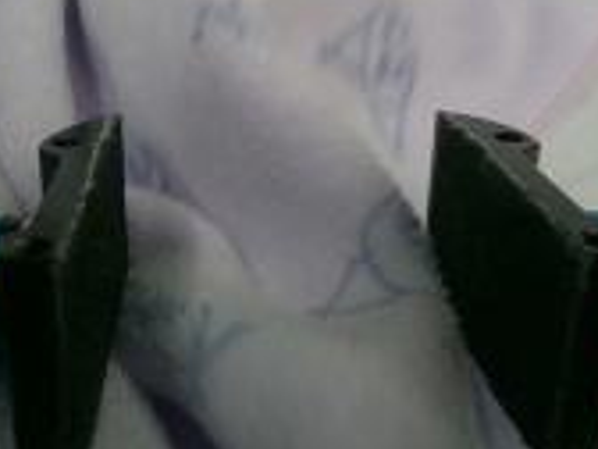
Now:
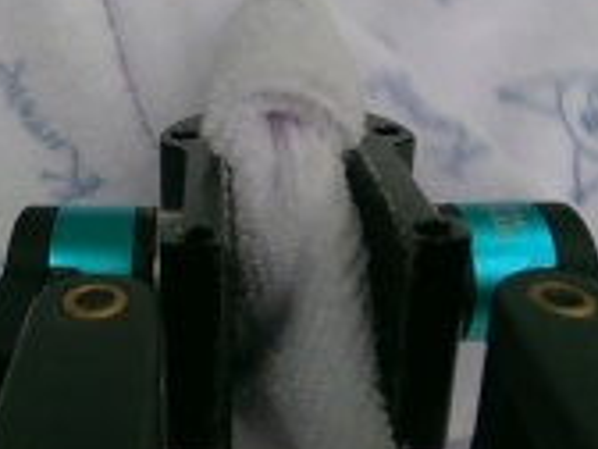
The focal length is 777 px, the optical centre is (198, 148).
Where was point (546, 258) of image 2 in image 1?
on the gripper
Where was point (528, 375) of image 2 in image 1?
on the gripper
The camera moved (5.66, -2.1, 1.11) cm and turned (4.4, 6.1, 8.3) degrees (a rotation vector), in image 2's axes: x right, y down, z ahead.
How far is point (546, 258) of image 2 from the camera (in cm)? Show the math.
Match in image 1: it moves with the camera, so can't triangulate
Estimated depth ≈ 8.3 cm
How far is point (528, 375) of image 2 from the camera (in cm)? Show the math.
Match in image 1: it moves with the camera, so can't triangulate
Estimated depth ≈ 6.1 cm
